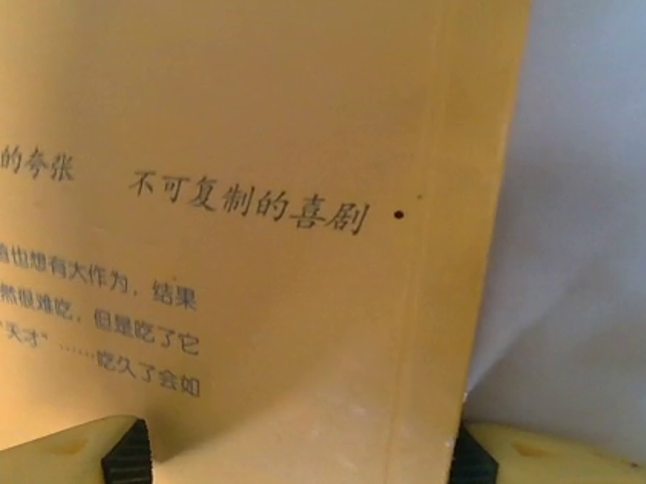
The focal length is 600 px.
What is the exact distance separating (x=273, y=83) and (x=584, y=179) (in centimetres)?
3.9

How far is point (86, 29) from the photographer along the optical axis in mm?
78

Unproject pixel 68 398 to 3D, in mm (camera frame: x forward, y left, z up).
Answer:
(100, 43, -26)

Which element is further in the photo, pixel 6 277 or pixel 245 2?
pixel 6 277

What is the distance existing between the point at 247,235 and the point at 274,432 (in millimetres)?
30

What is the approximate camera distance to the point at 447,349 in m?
0.08

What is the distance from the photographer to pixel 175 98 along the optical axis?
0.249 ft

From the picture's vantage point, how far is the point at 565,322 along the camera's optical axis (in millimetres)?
80

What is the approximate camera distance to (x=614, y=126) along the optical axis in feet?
0.23

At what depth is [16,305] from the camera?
0.10 metres

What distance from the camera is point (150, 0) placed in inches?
2.90

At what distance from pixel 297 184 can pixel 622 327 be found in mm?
44

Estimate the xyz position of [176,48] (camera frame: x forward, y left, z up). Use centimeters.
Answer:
(7.4, 1.8, 2.4)

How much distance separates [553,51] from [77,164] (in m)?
0.06

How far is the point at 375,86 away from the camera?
6.8cm

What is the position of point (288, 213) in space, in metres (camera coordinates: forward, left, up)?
(0.075, 0.004, 0.004)

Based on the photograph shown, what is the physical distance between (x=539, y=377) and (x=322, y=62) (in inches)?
2.00

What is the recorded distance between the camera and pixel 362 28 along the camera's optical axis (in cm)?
6.7

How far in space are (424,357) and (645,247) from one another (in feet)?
0.10
